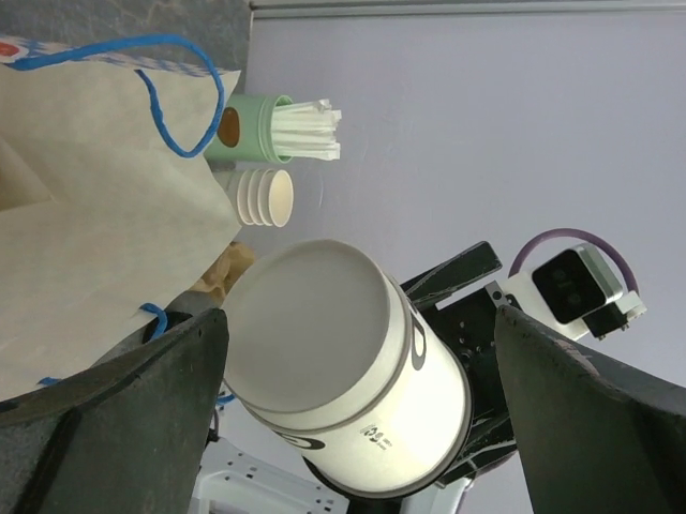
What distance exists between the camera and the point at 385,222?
2.853ft

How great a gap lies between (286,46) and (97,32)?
1.437 ft

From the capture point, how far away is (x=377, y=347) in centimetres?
15.3

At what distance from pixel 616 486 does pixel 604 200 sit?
81.7 centimetres

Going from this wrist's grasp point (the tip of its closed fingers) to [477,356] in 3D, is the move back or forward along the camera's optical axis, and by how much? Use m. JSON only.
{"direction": "forward", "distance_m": 0.151}

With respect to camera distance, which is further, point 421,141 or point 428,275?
point 421,141

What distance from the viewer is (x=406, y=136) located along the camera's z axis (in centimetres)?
86.3

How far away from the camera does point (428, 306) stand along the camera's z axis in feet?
0.938

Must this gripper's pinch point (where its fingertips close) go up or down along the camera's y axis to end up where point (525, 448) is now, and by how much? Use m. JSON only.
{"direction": "down", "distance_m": 0.030}

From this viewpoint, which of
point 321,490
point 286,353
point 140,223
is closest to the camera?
point 286,353

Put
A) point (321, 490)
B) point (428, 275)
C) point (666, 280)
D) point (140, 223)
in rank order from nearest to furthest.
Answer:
point (428, 275), point (140, 223), point (321, 490), point (666, 280)

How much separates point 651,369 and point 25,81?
916 millimetres

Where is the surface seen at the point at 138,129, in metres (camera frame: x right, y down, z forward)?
(-0.151, -0.095, 0.350)

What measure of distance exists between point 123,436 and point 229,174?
2.215ft

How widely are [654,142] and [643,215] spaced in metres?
0.124

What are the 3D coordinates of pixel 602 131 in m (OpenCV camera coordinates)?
(0.449, -0.217, 0.774)

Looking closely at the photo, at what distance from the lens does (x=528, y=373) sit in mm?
113

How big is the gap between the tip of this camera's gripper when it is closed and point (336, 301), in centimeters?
2.1

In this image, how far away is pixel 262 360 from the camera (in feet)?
0.544

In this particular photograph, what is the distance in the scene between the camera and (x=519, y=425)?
121 mm

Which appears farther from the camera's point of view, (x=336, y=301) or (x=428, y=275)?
(x=428, y=275)

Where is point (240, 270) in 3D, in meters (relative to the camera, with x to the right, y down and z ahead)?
(-0.181, 0.024, 0.834)

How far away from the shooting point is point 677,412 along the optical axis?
0.063m

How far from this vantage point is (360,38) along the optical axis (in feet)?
2.921

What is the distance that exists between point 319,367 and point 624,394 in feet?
0.329

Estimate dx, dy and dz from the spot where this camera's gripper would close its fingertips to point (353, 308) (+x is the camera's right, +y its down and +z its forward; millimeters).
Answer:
(-1, -1, 15)

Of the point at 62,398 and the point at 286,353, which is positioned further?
the point at 286,353
